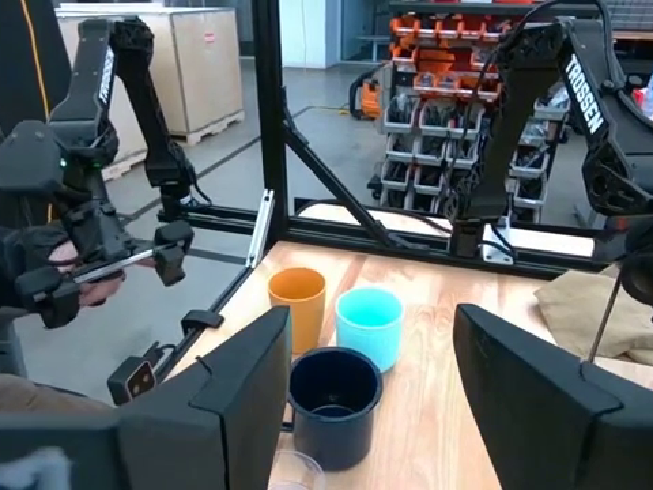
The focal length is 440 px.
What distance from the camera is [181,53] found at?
11.875ft

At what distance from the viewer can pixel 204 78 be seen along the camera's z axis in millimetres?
3978

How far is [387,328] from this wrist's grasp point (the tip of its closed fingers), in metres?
0.42

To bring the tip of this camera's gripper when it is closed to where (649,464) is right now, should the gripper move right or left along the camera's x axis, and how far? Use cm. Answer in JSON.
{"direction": "right", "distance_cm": 2.5}

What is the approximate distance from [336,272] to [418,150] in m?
1.69

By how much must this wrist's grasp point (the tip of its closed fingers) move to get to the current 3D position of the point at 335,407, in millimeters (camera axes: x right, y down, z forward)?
(-1, 168, 393)

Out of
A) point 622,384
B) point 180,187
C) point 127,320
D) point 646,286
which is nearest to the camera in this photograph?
point 622,384

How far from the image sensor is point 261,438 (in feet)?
0.25

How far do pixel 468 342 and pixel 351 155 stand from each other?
3.73 meters

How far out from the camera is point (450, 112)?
2.23 metres

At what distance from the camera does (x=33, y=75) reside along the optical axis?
2.19 m

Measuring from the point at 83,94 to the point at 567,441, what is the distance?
1.884ft

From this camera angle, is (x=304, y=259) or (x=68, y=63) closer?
(x=304, y=259)

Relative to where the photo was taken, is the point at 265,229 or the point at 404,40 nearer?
the point at 265,229

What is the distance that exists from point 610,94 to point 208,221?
739mm

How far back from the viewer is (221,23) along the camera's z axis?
4.04m

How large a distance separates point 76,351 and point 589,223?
2783mm

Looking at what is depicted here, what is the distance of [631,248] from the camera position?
0.37 m

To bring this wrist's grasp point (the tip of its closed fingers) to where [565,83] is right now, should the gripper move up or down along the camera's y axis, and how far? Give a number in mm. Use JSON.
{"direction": "up", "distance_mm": 188}

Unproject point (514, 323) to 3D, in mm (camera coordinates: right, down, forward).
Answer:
(285, 118, 659)

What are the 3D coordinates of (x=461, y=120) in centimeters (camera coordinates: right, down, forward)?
(68.0, -62.5, 220.0)

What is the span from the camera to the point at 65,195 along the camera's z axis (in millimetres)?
448

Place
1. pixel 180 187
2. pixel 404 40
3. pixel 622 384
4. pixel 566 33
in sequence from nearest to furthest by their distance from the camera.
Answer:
pixel 622 384
pixel 566 33
pixel 180 187
pixel 404 40

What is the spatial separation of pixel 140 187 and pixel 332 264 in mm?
2955

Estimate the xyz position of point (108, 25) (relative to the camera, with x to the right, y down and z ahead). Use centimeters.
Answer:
(-28.6, -28.8, 57.3)

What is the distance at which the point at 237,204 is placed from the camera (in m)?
3.00
